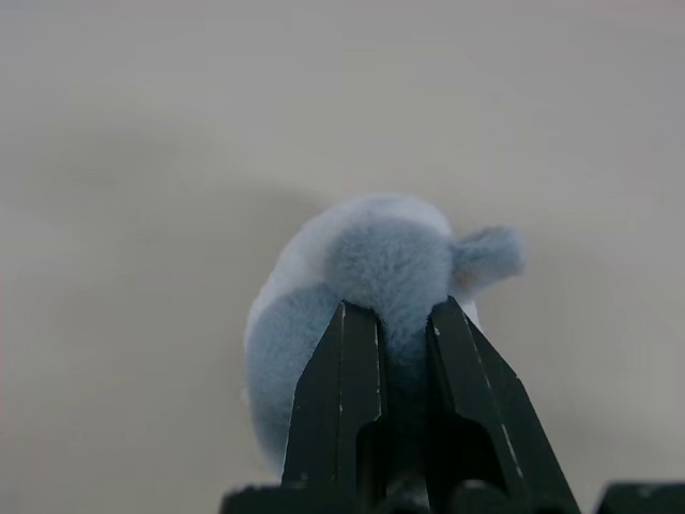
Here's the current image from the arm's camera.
Operator: Tell me the distance between the camera and the surface at (363, 352).
1: 6in 2: 3in
Robot: 2
Operator: Are the camera and the surface at (481, 251) more than 2in apart?
1: No 2: Yes
Robot: 2
Operator: Depth to the surface at (394, 257), please.
1: 3in 2: 2in 3: 1in
Robot: 1
Operator: From the camera, how far is the surface at (408, 273)?
1: 6in 2: 1in 3: 3in
Robot: 3
Operator: What is the distance between the surface at (394, 257) and the surface at (481, 251), measured point to point?
1: 2in 2: 1in 3: 4in 4: 8in
Robot: 2
Operator: Work out how far the surface at (379, 337) is from the camera's viewpoint.
1: 7in 2: 3in 3: 4in 4: 10in
Robot: 2
